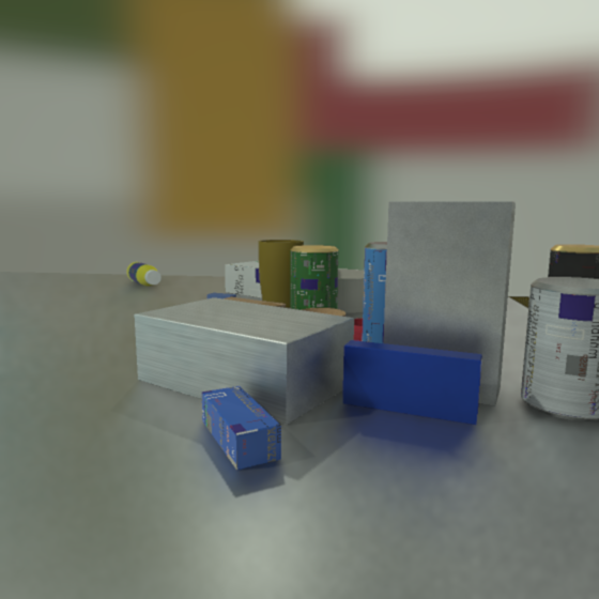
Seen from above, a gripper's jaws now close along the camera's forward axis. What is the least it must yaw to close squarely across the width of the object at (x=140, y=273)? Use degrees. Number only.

55

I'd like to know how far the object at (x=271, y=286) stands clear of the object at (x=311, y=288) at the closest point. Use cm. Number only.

1.8

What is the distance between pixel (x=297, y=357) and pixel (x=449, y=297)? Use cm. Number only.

14.7

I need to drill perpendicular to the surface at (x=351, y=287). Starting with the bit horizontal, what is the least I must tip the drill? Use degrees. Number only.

2

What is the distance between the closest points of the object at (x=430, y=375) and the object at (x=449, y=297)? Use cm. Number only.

2.8

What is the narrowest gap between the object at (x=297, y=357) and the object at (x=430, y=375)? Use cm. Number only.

1.1

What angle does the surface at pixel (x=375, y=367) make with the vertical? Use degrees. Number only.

0

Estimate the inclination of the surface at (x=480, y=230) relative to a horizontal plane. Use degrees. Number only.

90

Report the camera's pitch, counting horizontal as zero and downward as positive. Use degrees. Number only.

11

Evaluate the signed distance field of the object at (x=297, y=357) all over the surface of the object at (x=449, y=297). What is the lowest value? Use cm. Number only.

2.8

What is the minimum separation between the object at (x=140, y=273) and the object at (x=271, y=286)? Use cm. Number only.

29.3

